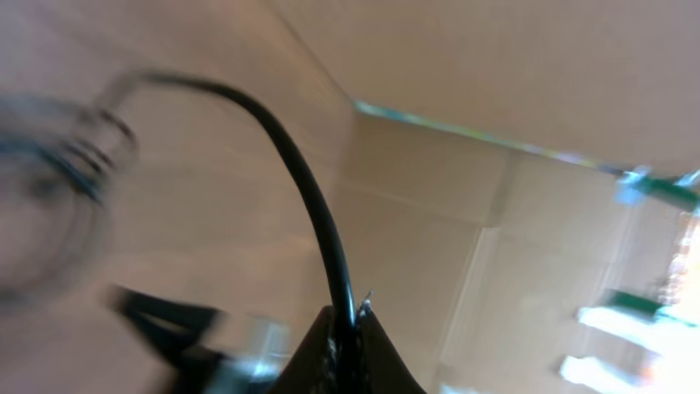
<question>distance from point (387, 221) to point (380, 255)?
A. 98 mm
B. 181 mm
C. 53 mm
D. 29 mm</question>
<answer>A</answer>
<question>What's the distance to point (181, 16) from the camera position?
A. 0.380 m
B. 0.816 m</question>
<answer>A</answer>
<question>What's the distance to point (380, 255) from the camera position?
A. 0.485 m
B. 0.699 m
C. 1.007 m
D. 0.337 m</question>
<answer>C</answer>
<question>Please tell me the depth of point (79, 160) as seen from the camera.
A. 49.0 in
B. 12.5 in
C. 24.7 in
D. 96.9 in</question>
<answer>B</answer>
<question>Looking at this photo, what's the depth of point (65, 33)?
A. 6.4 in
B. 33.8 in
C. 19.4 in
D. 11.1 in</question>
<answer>D</answer>
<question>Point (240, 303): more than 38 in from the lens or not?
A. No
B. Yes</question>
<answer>A</answer>
